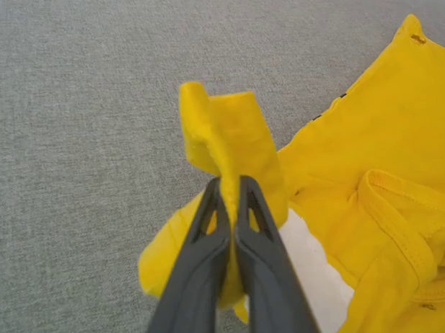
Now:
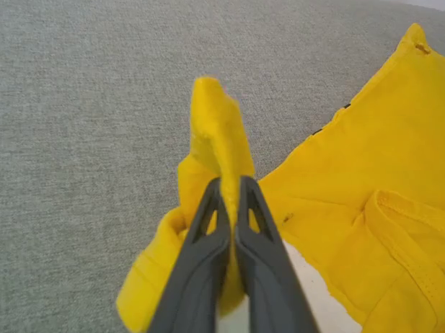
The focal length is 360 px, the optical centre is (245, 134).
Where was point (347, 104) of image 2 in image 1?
[343, 94]
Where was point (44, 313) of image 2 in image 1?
[82, 278]
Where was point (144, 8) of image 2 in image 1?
[154, 12]
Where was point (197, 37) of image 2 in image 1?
[203, 37]
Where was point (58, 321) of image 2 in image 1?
[94, 284]
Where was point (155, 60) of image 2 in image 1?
[166, 60]
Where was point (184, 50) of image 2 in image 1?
[191, 50]
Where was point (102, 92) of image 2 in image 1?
[120, 91]
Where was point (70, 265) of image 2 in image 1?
[101, 238]
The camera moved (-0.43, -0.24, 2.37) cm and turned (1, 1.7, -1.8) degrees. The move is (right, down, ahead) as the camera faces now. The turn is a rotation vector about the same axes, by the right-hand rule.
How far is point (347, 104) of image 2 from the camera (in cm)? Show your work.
Same point in image 1: (343, 94)
Lens distortion: small
Without the rotation = (343, 94) rotated by (-1, -1.7, 1.8) degrees = (333, 104)
Shift in x = 333 − 347 = -14 px
Pixels from centre = 333 − 245 = 88 px
Depth = (focal length × move right − pixels from centre × move ahead) ÷ shift = (360 × (-0.43) − 88 × 2.37) ÷ (-14) = (-154.8 − 208.56) ÷ (-14) = -363.36 ÷ (-14) = 26.0 cm
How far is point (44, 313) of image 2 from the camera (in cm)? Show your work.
Same point in image 1: (82, 278)
Lens distortion: small
Without the rotation = (82, 278) rotated by (-1, -1.7, 1.8) degrees = (63, 282)
Shift in y = 282 − 313 = -31 px
Pixels from centre = 282 − 134 = 148 px
Depth = (focal length × move down − pixels from centre × move ahead) ÷ shift = (360 × (-0.24) − 148 × 2.37) ÷ (-31) = (-86.4 − 350.76) ÷ (-31) = -437.16 ÷ (-31) = 14.1 cm
